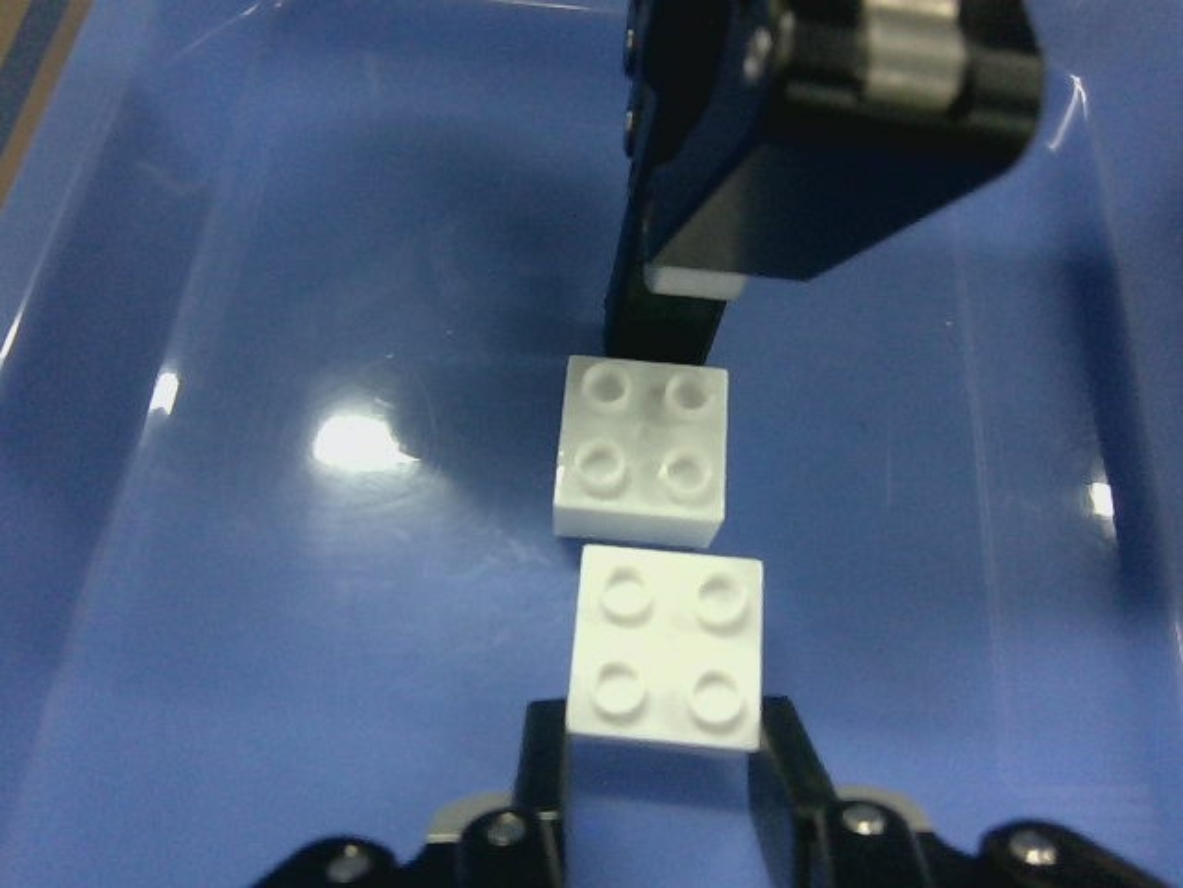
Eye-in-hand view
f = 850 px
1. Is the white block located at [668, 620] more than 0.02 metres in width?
Yes
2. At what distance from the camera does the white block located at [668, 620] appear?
That's 144 millimetres.
